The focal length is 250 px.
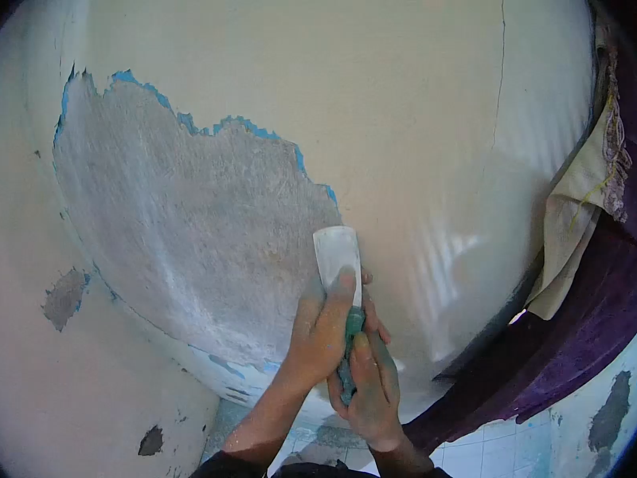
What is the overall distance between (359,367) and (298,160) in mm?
185

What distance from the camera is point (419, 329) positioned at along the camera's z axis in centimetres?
31.5

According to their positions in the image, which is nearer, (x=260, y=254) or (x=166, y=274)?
(x=260, y=254)

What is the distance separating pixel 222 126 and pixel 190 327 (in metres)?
0.49

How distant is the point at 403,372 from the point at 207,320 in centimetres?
41.3

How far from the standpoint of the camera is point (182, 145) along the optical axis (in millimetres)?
203

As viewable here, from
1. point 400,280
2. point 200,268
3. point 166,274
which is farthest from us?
point 166,274

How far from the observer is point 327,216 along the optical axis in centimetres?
22.6

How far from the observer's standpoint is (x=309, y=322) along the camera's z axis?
20.1 centimetres

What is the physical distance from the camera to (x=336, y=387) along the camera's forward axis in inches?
8.05

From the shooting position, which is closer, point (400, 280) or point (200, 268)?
point (400, 280)

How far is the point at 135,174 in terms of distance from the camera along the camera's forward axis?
233mm

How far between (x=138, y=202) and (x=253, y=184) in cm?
18.4

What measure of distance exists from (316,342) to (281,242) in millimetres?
113

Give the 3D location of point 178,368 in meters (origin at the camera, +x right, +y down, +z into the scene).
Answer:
(-0.599, 0.553, 0.822)

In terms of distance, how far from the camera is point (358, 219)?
22.1 centimetres

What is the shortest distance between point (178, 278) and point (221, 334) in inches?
7.09

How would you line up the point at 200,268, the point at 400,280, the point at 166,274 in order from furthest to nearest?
the point at 166,274 → the point at 200,268 → the point at 400,280

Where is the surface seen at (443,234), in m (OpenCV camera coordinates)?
(0.118, -0.005, 0.211)

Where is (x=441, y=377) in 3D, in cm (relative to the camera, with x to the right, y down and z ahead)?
(27.9, 30.3, 43.0)

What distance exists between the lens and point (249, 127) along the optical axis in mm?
185

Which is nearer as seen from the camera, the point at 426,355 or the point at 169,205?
the point at 169,205

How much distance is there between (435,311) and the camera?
0.939 feet
